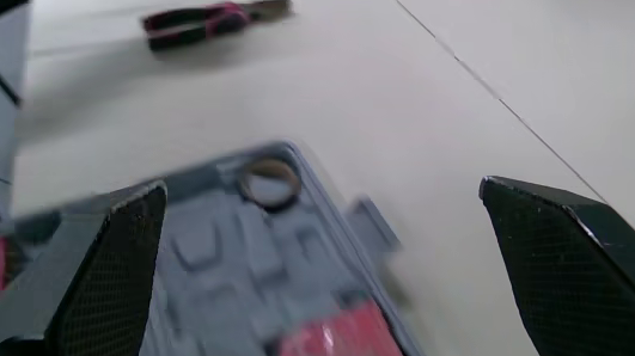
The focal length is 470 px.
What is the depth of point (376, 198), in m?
0.322
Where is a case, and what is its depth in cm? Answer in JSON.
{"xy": [224, 349], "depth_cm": 24.5}
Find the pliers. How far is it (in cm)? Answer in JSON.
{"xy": [213, 18], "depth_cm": 46.5}
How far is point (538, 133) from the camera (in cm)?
36.9
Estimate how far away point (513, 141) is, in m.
0.363
